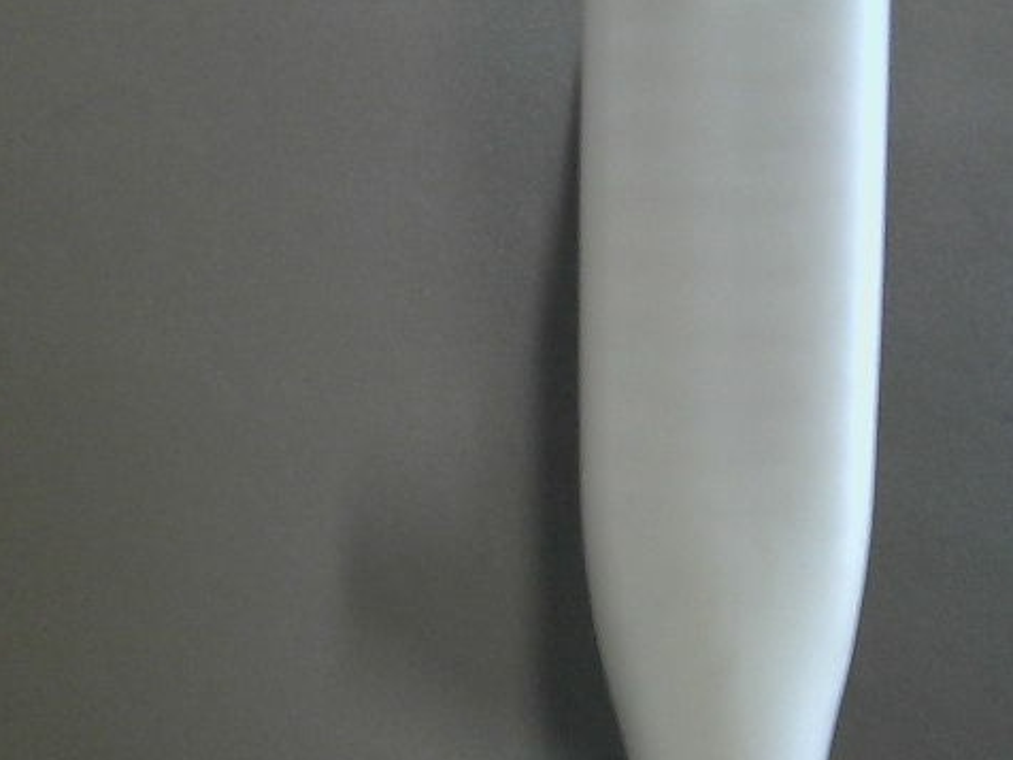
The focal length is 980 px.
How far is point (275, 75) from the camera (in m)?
0.209
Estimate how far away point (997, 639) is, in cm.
21.0
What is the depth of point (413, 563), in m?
0.209
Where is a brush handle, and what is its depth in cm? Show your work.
Location: (733, 54)
Edges: (583, 450), (873, 455)
Size in pixels = sqrt((873 - 583)^2 + (455 - 450)^2) = 290 px
True size: about 4.7 cm
Depth = focal length * true size / size in pixels = 980 * 4.7 / 290 = 15.9 cm
